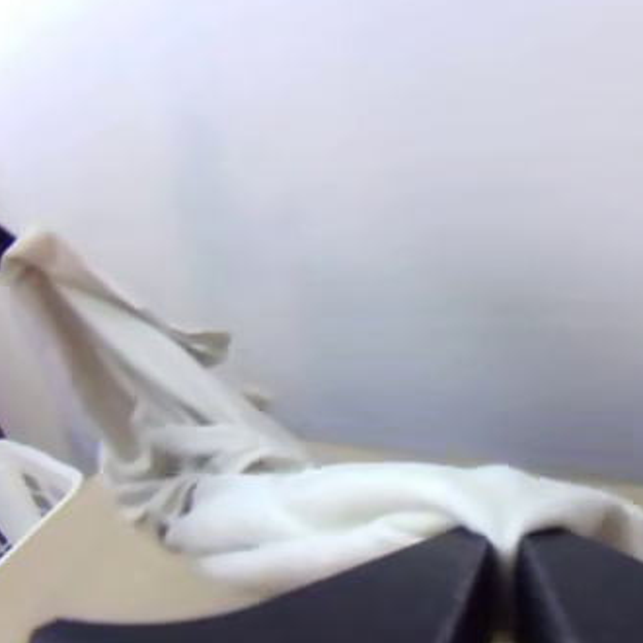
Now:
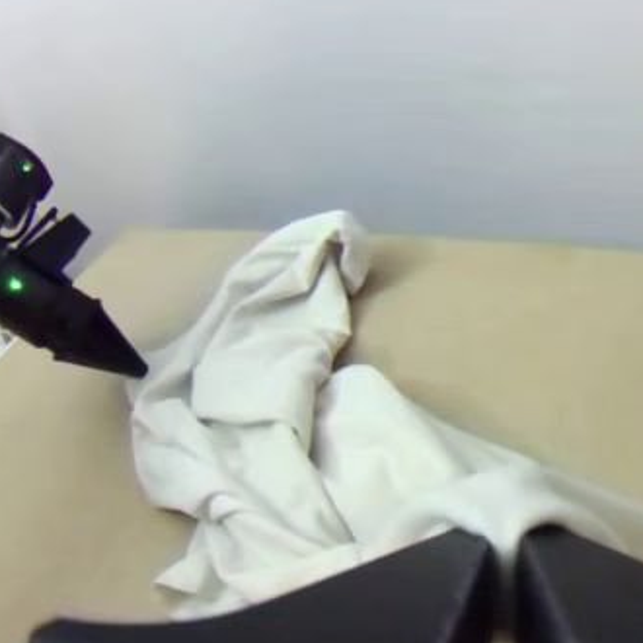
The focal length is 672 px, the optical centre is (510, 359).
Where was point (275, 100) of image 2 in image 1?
[310, 314]
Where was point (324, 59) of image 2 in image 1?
[357, 282]
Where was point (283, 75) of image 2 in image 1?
[317, 291]
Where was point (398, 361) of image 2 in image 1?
hidden
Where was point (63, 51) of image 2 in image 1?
[99, 231]
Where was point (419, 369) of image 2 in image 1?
hidden
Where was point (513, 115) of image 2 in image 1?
[540, 350]
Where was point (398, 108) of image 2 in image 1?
[429, 334]
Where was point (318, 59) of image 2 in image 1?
[352, 281]
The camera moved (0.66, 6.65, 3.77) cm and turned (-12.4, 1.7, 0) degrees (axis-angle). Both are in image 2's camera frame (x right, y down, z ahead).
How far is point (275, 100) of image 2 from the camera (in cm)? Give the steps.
Match in image 1: (310, 314)
Lens distortion: too large to triangulate
Depth by eye ≈ 58.9 cm
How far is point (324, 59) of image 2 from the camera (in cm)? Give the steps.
Match in image 1: (357, 282)
Lens distortion: too large to triangulate
Depth by eye ≈ 53.8 cm
